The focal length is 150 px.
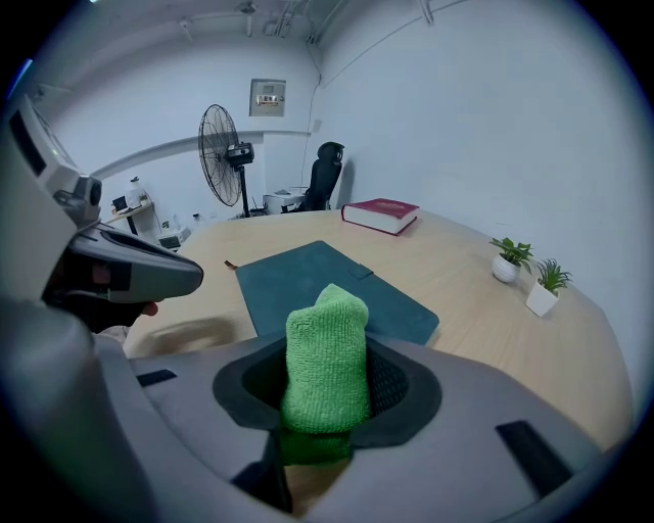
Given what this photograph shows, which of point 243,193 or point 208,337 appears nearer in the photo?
point 208,337

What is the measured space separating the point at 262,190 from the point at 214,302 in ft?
7.581

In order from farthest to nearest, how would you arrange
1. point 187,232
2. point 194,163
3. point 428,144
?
point 187,232 → point 194,163 → point 428,144

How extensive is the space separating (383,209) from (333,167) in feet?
3.607

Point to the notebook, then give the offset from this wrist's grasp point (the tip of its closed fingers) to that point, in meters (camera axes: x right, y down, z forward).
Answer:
(306, 282), offset (-0.020, -0.024, 0.070)

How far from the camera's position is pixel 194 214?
1.821 m

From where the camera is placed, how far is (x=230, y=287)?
18.4 centimetres

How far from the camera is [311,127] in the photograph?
1781mm

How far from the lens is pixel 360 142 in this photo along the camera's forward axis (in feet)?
3.814

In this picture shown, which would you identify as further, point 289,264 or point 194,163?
point 194,163

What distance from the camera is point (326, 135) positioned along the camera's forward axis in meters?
1.624

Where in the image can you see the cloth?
(325, 351)

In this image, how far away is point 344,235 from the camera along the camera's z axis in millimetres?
356

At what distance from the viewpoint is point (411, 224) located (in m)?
0.479

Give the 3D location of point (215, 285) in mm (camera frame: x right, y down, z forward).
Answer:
(-156, 39, 183)

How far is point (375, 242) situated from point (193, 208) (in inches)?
102.55

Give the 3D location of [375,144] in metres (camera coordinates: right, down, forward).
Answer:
(0.355, -0.866, 1.024)

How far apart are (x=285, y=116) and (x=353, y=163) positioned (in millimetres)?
1317

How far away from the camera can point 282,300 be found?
15.1 cm
